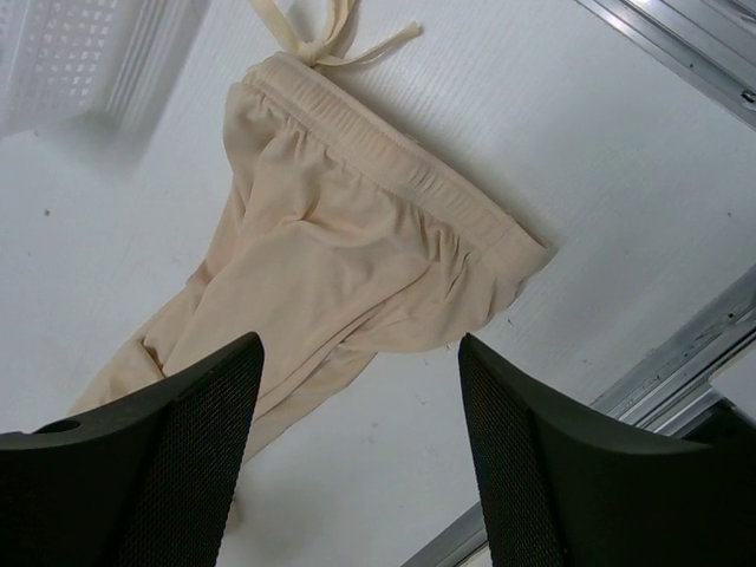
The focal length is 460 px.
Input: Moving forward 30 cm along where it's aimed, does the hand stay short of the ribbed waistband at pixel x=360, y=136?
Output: No
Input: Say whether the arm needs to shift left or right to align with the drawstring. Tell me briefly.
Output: The drawstring? left.
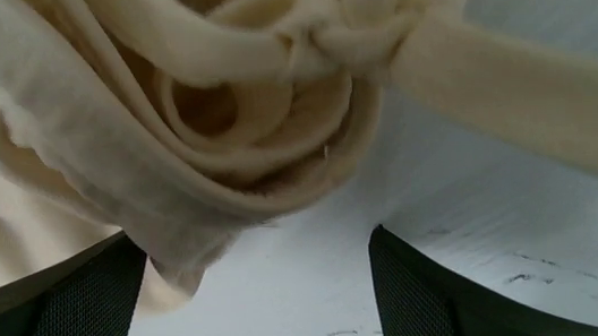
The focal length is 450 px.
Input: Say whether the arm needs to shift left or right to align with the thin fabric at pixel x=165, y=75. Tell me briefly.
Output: The thin fabric? left.
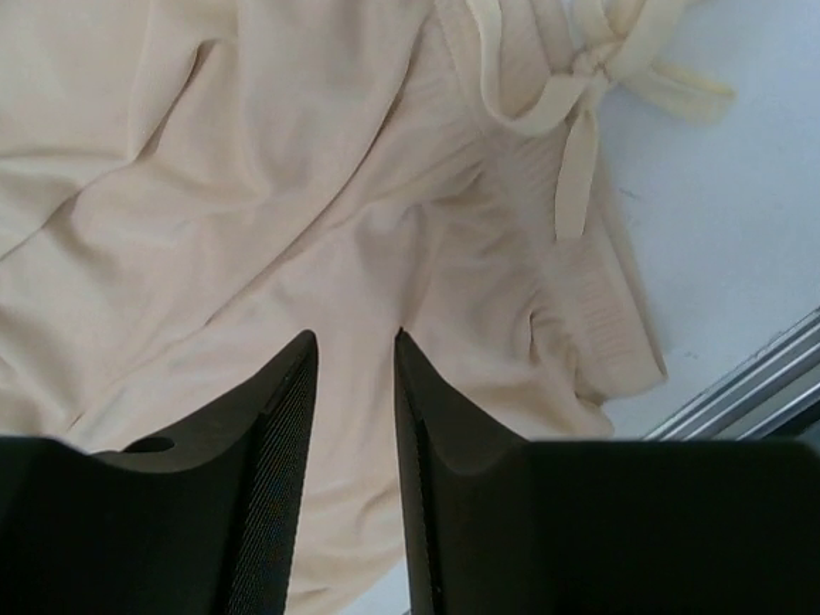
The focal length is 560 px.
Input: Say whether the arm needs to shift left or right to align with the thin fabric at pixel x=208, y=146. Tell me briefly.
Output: The thin fabric? left.
